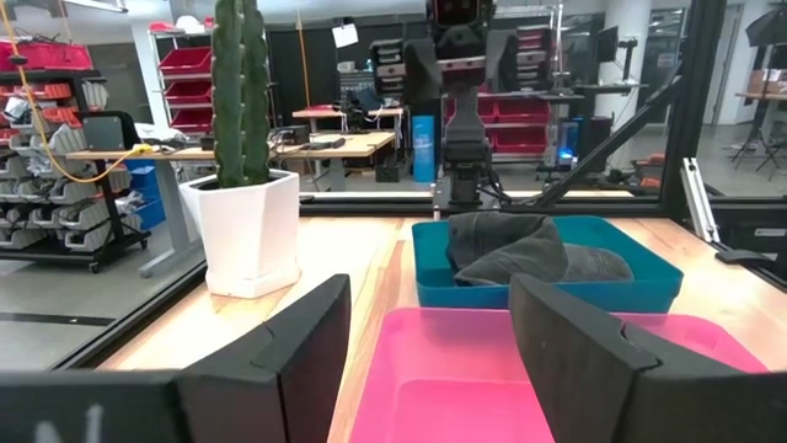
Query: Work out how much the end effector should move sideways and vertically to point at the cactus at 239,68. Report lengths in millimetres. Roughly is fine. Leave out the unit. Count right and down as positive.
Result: -192, -70
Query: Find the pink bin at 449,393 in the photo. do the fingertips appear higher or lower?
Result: higher
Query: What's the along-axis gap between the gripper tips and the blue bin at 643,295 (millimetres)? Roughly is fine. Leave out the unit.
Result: 236
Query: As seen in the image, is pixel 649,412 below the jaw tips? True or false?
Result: true
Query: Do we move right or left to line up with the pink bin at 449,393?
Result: right
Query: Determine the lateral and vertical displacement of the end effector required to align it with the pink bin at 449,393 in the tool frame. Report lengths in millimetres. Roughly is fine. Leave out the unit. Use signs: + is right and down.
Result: 34, 197
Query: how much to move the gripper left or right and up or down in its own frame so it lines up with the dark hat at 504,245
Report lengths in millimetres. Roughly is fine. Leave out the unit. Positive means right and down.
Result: 114, 125
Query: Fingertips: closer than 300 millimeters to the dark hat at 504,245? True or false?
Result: false
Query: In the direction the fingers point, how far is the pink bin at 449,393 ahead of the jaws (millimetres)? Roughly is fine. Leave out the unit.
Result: 175
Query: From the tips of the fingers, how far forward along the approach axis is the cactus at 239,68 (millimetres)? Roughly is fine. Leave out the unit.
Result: 390
